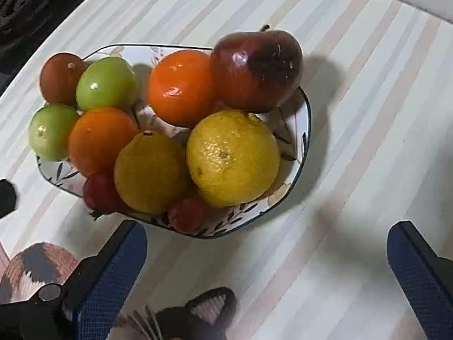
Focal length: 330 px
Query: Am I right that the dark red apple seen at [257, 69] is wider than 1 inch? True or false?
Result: True.
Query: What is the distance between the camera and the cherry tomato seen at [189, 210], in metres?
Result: 0.207 metres.
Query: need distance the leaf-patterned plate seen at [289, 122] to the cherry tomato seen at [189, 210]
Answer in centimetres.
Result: 10.1 centimetres.
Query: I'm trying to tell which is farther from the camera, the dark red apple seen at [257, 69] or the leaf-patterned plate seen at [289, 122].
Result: The leaf-patterned plate.
